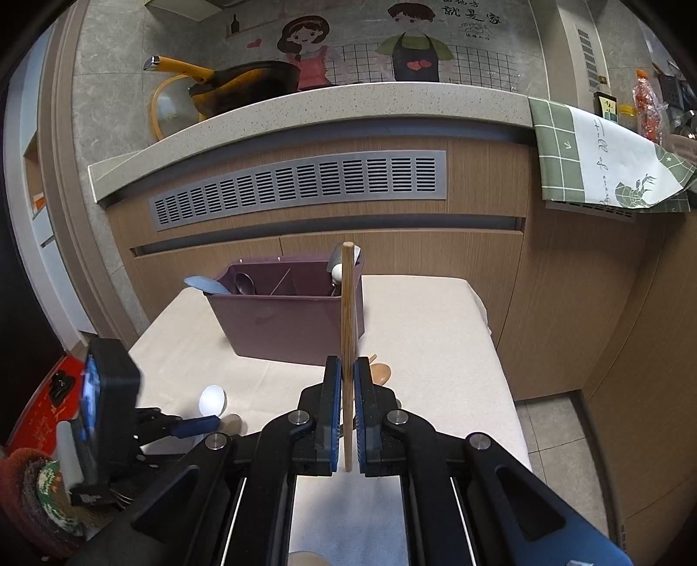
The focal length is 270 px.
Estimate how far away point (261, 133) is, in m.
0.348
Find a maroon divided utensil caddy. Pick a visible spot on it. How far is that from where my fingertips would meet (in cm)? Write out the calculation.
Where the fingertips would meet: pixel (349, 369), depth ≈ 12.9 cm
Maroon divided utensil caddy: pixel (291, 321), depth ≈ 28.6 cm
Forward = object depth - fingertip depth = 28.6 - 12.9 = 15.7 cm
Right of the fingertips ≈ -6.1 cm
Down from the fingertips ≈ -0.8 cm
Distance = √(forward² + right² + down²) = √(15.7² + (-6.1)² + (-0.8)²) = 16.9 cm
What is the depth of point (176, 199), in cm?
44.2
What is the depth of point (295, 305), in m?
0.272
